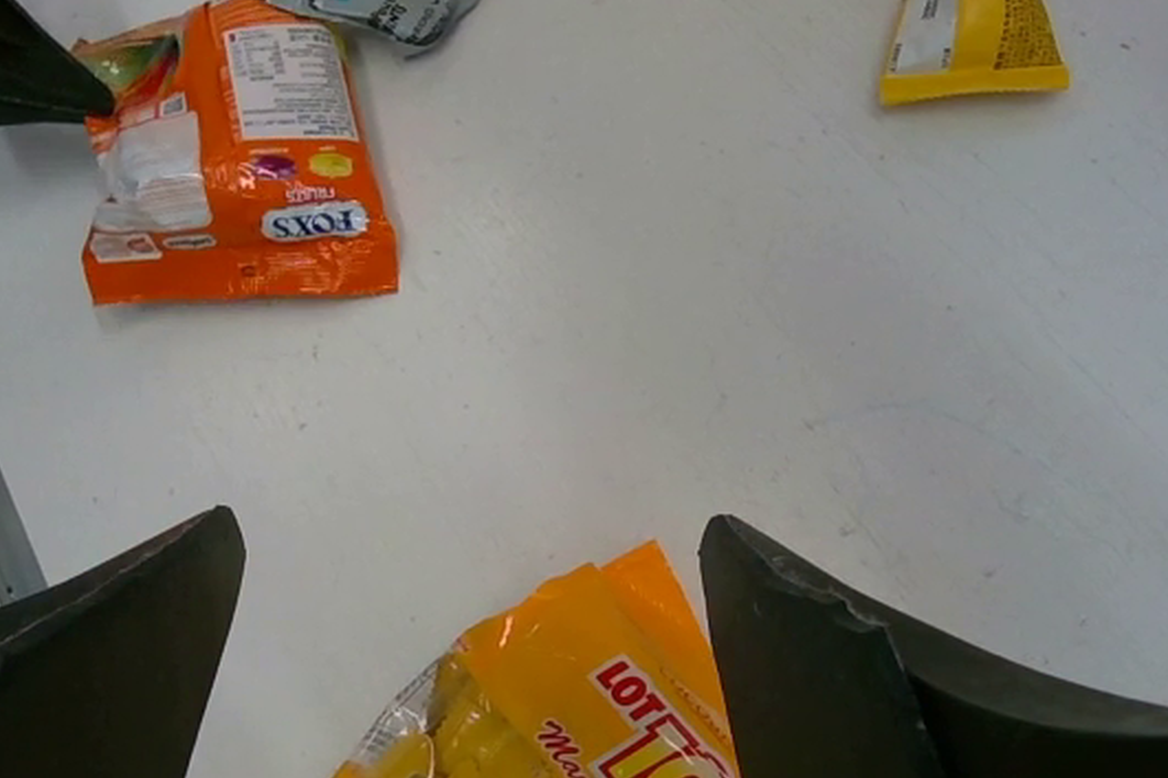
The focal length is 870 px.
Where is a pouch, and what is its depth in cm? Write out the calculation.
Location: (236, 146)
Endpoints: (92, 150), (365, 143)
Size in pixels = √((365 − 92)² + (150 − 143)²) = 273 px
Actual size ≈ 12.2 cm
Depth = focal length × actual size / size in pixels = 870 × 12.2 / 273 = 38.9 cm
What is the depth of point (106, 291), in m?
0.379
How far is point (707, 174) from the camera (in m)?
0.353
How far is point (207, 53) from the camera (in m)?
0.382
